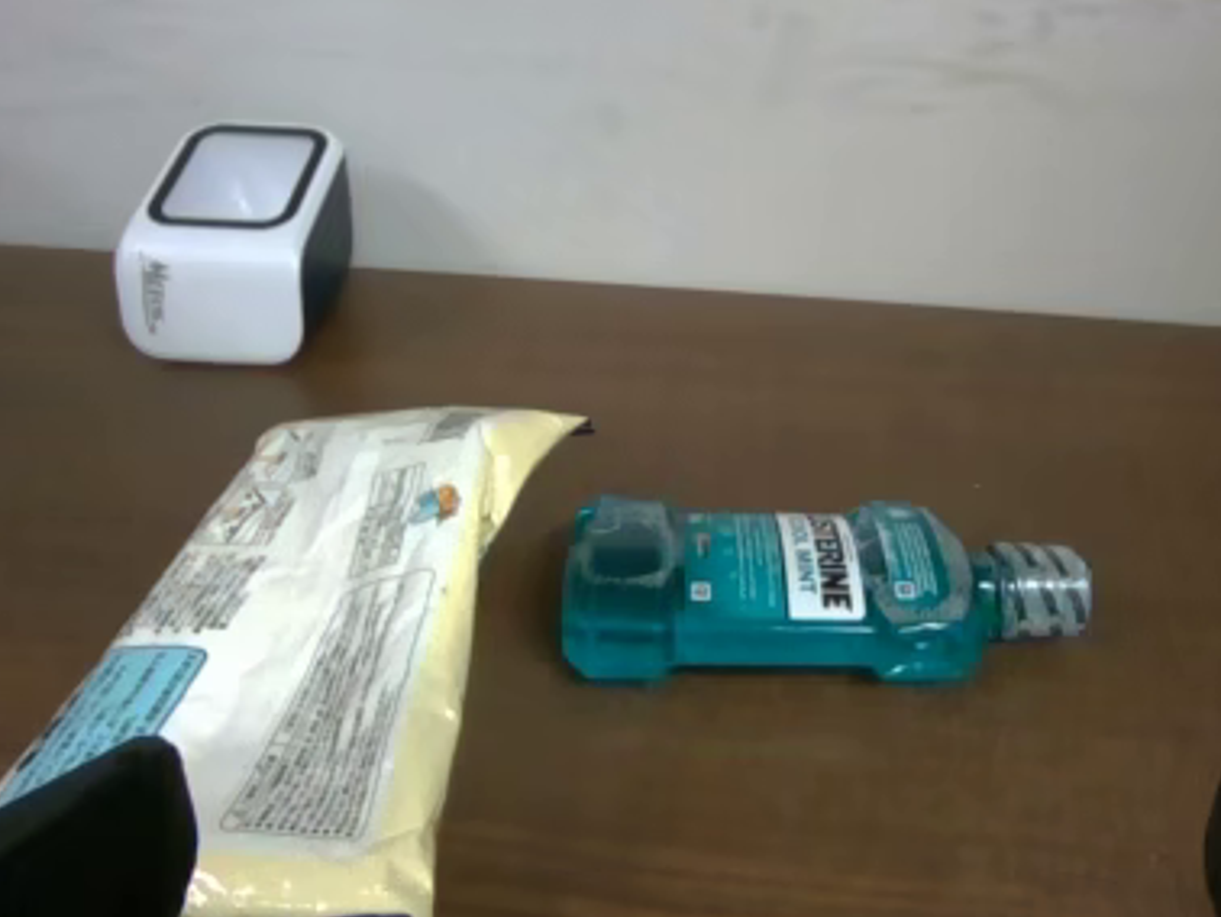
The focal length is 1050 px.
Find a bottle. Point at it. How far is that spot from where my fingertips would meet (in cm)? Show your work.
Where the fingertips would meet: pixel (692, 797), depth ≈ 9.5 cm
Bottle: pixel (692, 589), depth ≈ 33.1 cm
Ahead = object depth − fingertip depth = 33.1 − 9.5 = 23.6 cm
Right of the fingertips ≈ 0.0 cm
Down from the fingertips ≈ 2.1 cm
Total distance = √(ahead² + right² + down²) = √(23.6² + 0.0² + 2.1²) = 23.7 cm
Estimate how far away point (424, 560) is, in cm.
32.8
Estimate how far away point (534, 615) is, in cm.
36.8
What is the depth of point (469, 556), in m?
0.324
